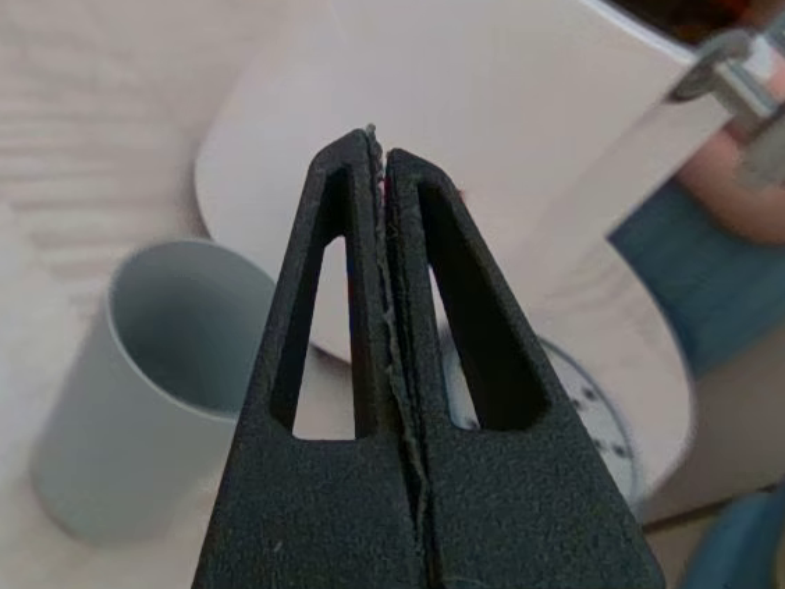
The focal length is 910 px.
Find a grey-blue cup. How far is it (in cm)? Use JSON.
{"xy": [135, 440], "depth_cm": 32.2}
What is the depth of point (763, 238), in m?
1.34
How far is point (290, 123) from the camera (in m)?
0.46
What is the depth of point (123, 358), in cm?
30.4
